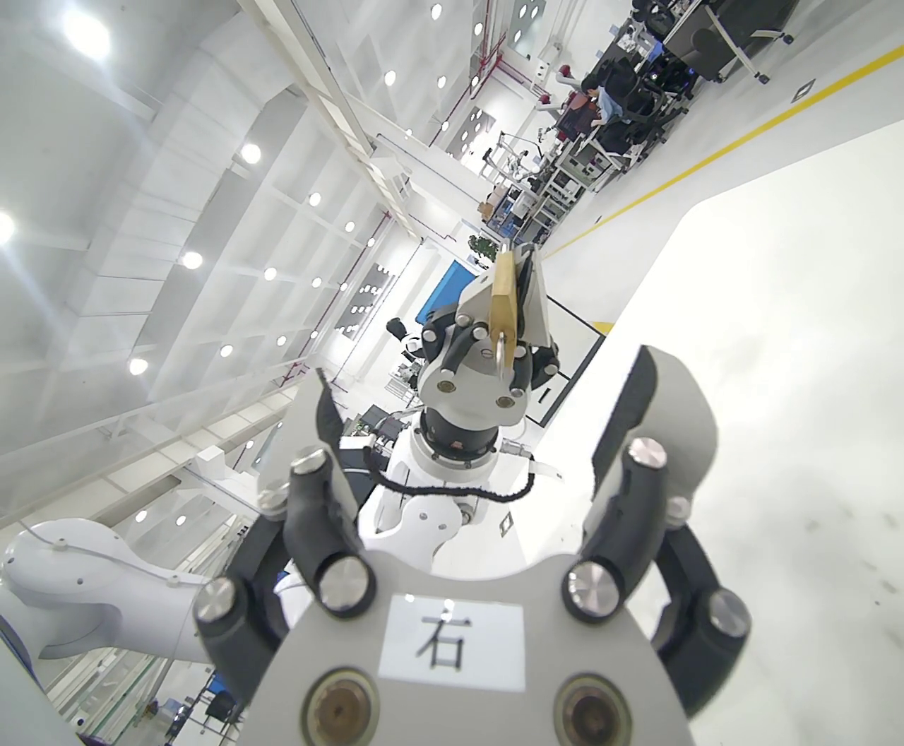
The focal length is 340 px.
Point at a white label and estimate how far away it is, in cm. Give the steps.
Location: (438, 641)
Edge pixels: (384, 636), (524, 649)
Span in the image = √((524 − 384)² + (649 − 636)²) = 141 px
True span ≈ 2.4 cm
Distance = focal length × true span / span in the image = 340 × 2.4 / 141 = 5.8 cm
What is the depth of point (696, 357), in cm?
36.9
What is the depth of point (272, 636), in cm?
7.0
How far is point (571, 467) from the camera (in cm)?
48.7
